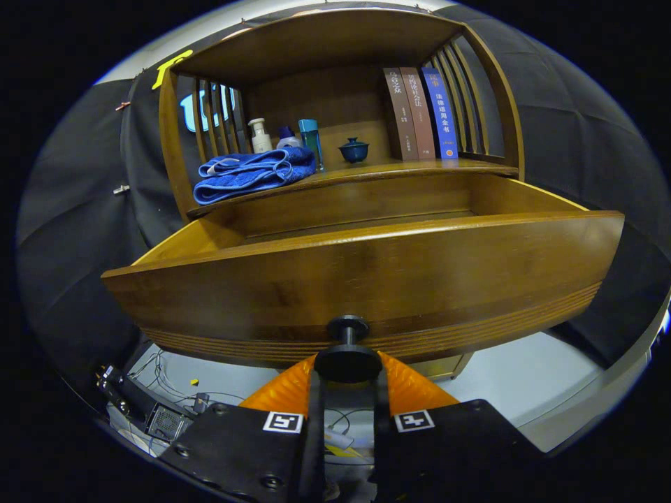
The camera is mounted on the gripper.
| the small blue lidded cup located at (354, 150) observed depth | 46.4 centimetres |
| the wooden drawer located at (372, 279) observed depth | 11.9 centimetres |
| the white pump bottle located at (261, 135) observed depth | 45.2 centimetres |
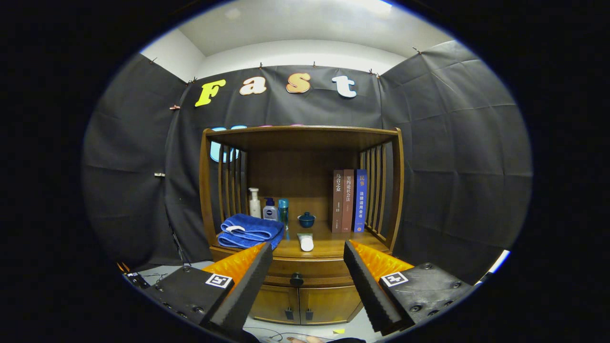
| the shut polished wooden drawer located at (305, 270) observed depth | 34.8 centimetres |
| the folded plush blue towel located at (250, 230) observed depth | 42.3 centimetres |
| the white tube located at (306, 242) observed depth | 41.4 centimetres |
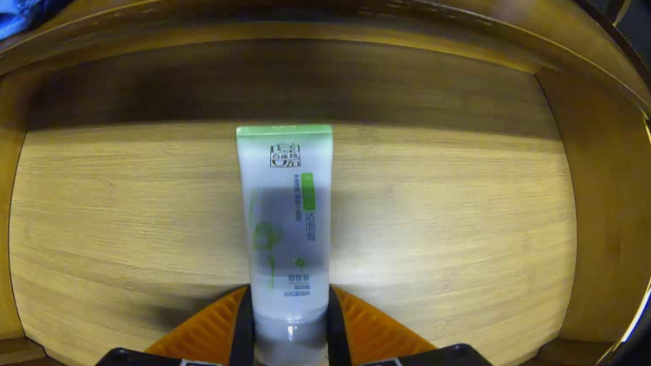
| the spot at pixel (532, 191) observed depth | 18.5 centimetres |
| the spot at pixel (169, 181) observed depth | 15.7 centimetres |
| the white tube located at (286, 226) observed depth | 12.1 centimetres |
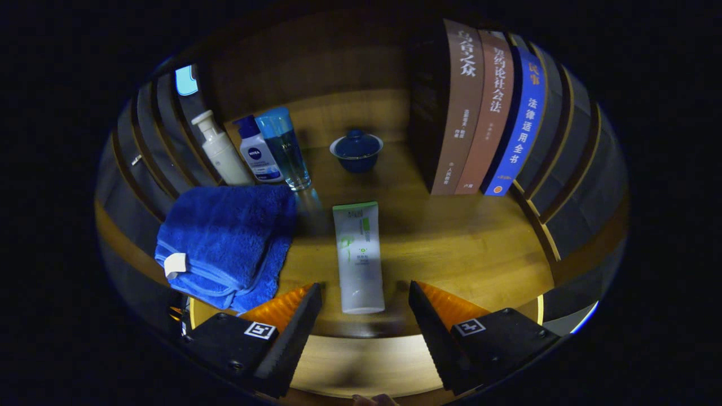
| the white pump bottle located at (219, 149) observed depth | 19.3 centimetres |
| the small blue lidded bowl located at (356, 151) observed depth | 23.1 centimetres |
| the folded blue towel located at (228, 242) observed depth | 13.6 centimetres |
